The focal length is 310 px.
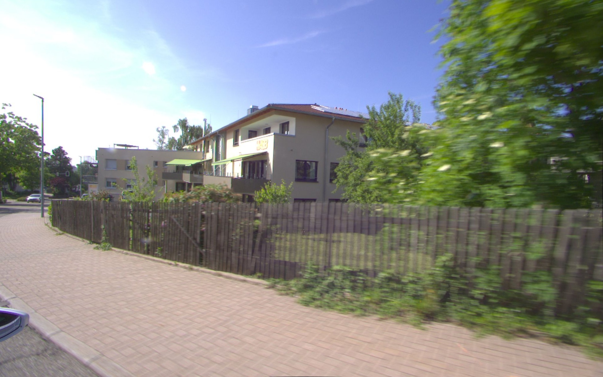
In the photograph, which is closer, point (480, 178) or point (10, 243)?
point (480, 178)

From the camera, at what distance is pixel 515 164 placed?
120 inches

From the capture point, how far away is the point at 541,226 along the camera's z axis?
2.88m

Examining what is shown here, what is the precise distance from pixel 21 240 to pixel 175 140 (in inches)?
2385

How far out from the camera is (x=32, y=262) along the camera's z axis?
22.6 ft

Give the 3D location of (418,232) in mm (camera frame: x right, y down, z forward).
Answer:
(1342, 425, 3541)

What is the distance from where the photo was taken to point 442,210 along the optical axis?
12.4ft

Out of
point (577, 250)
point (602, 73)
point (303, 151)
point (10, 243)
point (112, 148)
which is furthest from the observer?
point (112, 148)

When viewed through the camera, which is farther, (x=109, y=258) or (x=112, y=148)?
(x=112, y=148)

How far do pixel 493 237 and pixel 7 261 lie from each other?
9.44 m

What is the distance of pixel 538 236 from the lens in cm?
290

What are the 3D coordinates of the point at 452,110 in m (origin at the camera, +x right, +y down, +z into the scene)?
(2.73, -1.45, 5.58)

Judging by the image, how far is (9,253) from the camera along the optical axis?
7982 mm

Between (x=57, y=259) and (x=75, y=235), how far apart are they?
4164mm

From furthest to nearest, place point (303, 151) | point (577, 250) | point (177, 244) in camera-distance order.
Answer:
point (303, 151), point (177, 244), point (577, 250)

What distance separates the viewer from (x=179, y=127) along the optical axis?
69137mm

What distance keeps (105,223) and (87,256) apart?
1.51 m

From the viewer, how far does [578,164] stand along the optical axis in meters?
2.78

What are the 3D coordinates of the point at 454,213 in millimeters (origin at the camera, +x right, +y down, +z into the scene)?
(1969, 242, 3971)

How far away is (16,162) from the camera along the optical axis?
46.0m

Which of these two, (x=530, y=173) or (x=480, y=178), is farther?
(x=480, y=178)

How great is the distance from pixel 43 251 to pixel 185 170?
3606 centimetres

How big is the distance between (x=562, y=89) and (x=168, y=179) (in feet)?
168
